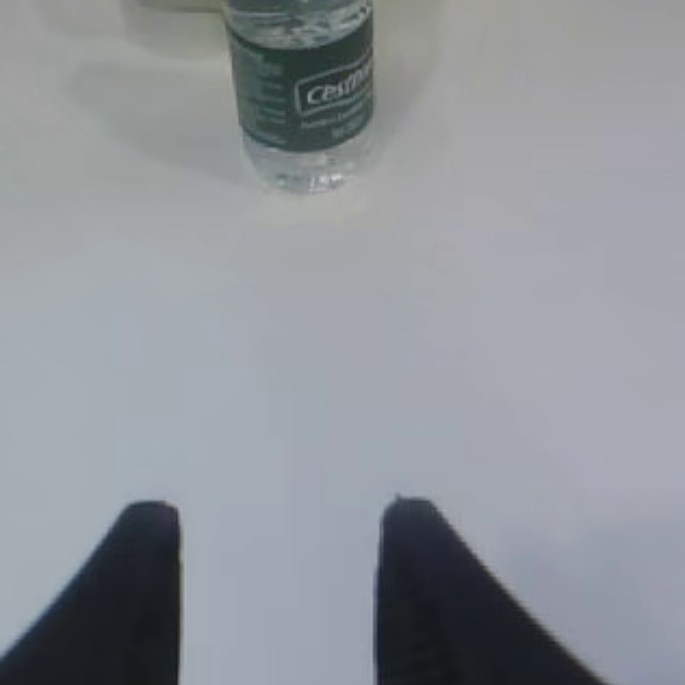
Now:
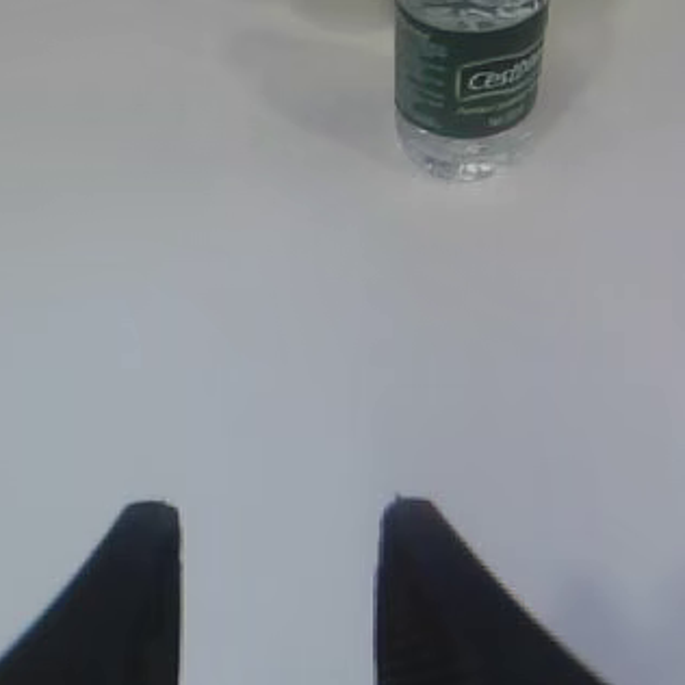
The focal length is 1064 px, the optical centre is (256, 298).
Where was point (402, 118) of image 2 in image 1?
[249, 138]
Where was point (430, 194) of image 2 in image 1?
[286, 210]
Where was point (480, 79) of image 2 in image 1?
[317, 92]
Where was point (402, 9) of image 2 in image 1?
[233, 33]
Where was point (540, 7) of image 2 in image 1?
[365, 18]
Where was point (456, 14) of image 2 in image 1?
[288, 32]
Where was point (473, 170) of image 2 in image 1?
[325, 181]
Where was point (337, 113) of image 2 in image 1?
[185, 141]
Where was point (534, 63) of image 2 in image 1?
[367, 73]
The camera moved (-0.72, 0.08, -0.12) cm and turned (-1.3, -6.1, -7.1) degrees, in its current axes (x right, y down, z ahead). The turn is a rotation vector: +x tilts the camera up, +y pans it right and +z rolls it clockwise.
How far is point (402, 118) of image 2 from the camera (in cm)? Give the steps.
Same point in image 1: (249, 138)
Lens distortion: small
With the camera's turn undone = (249, 138) rotated by (1.3, 6.1, 7.1) degrees = (384, 120)
Disparity in x = 384 - 402 = -18 px
Pixels from centre = 384 - 256 = 128 px
Depth = (focal length * move right - pixels from centre * move ahead) / disparity = (1064 * (-0.72) - 128 * (-0.12)) / (-18) = (-766.08 - (-15.36)) / (-18) = -750.72 / (-18) = 41.7 cm
